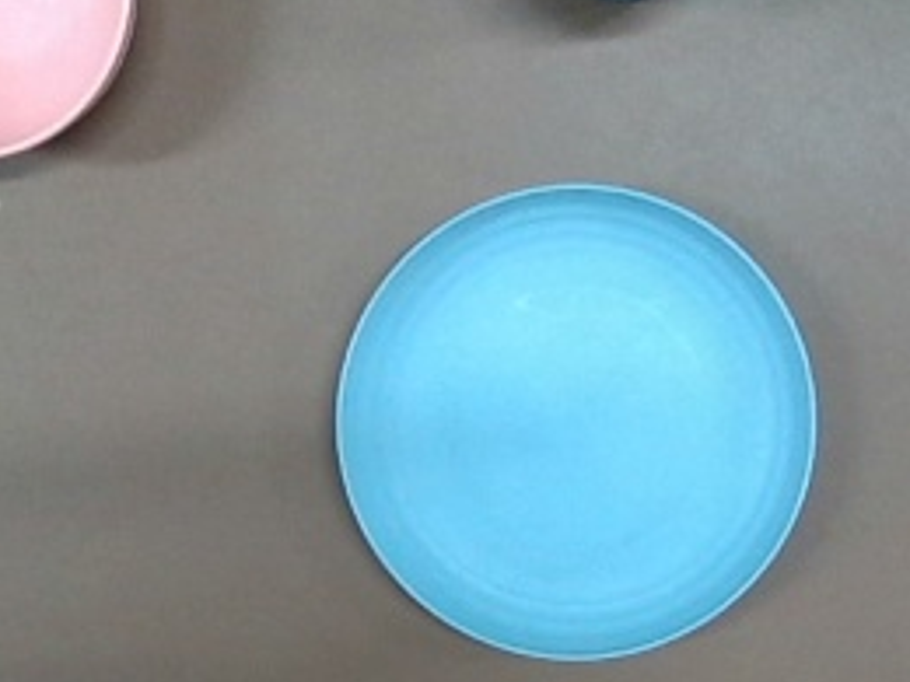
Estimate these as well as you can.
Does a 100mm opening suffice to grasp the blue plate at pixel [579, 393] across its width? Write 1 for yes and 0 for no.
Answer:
0
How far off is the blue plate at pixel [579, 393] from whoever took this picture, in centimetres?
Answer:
58.4cm
